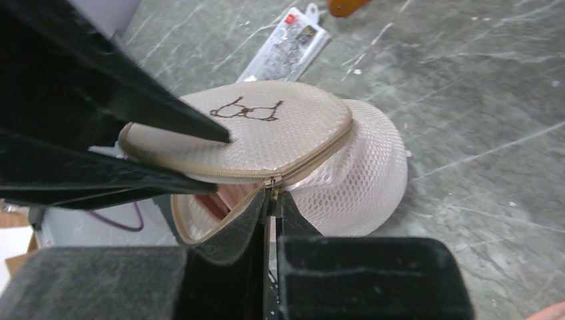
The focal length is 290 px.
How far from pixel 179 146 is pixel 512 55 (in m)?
0.297

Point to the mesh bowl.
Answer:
[359,173]

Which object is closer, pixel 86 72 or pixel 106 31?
pixel 86 72

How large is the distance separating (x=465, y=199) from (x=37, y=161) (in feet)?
1.014

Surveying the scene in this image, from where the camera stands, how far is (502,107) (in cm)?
26.1

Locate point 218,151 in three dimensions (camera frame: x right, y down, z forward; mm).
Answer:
(-39, -4, 163)

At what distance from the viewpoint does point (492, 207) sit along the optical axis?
0.846ft

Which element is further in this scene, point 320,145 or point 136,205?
point 136,205

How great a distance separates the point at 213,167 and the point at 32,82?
8.4 cm

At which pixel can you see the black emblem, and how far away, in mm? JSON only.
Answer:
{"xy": [244, 109], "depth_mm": 210}

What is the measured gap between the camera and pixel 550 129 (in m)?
0.242

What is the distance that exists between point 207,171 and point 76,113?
7.3cm

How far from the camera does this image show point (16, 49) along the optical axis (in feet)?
0.369

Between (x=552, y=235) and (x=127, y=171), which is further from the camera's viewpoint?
(x=552, y=235)

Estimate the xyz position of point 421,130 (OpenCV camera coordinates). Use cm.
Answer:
(13.7, -2.9, 29.6)

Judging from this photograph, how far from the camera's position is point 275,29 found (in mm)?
407

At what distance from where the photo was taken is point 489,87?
26.8cm

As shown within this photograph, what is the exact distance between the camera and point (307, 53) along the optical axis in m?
0.375

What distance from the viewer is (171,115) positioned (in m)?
0.151
